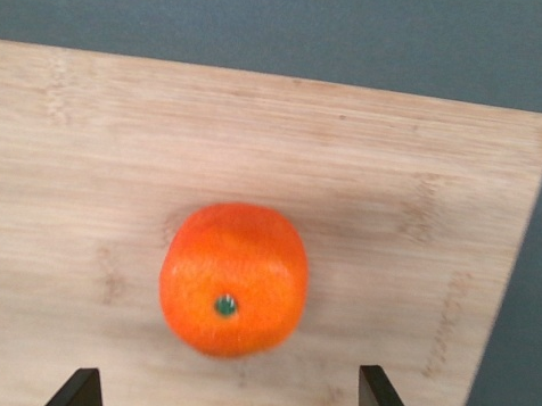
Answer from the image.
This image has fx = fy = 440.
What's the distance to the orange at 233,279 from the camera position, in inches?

6.9 in

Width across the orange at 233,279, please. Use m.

0.064 m

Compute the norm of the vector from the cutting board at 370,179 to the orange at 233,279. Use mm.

90 mm

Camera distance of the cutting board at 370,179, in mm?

219 mm

